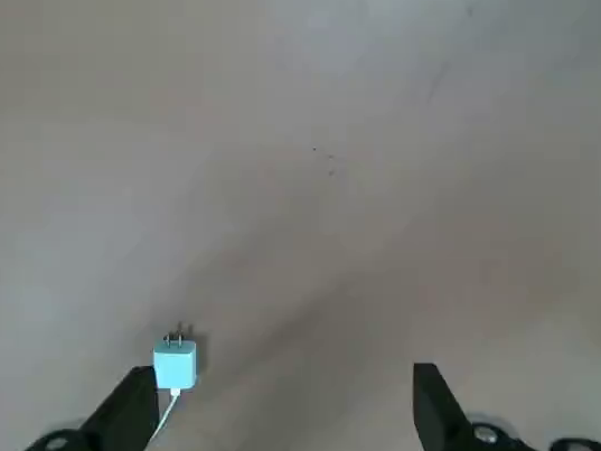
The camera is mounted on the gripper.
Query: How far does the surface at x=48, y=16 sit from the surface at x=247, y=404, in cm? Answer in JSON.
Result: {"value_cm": 44.3}
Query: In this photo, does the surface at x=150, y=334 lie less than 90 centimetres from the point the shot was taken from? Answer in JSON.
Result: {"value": true}
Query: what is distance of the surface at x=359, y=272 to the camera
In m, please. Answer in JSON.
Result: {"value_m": 0.457}
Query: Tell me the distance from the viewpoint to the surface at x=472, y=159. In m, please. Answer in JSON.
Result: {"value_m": 0.423}
